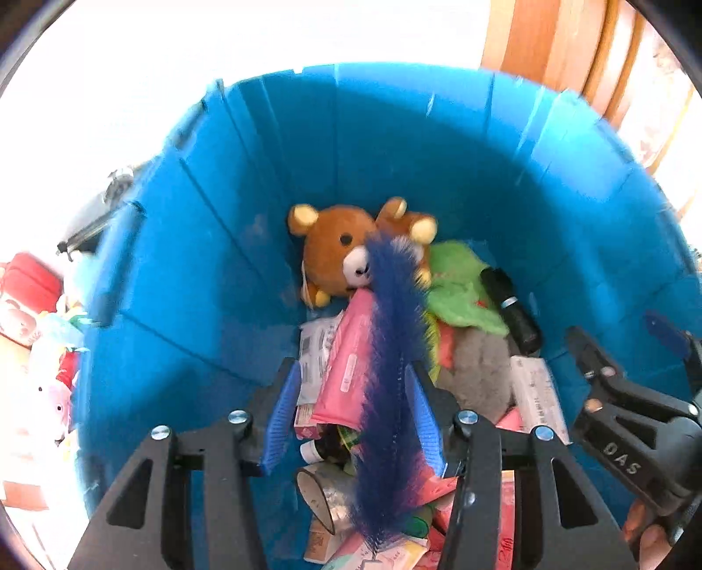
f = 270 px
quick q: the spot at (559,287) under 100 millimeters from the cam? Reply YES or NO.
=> NO
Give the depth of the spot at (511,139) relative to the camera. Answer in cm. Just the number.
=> 24.6
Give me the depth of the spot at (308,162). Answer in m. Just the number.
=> 0.277
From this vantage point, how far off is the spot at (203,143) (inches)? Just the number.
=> 5.8
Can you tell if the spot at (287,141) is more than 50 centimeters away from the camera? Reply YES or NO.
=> NO
